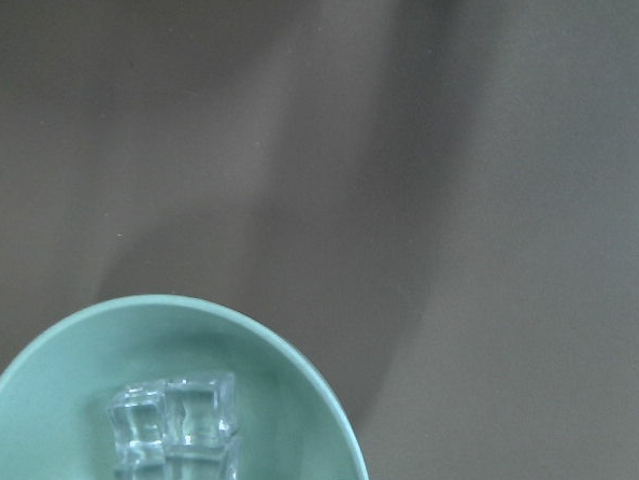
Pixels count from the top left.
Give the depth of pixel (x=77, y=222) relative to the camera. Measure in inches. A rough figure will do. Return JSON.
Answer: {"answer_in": 9}
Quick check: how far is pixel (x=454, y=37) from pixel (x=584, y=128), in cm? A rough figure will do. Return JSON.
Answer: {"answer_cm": 7}
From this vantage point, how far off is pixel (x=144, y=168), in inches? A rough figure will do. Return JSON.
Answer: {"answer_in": 9}
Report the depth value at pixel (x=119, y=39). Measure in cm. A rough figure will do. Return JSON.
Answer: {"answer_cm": 22}
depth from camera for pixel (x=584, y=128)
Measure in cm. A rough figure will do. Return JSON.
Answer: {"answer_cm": 21}
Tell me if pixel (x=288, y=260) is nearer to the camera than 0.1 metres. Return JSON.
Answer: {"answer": false}
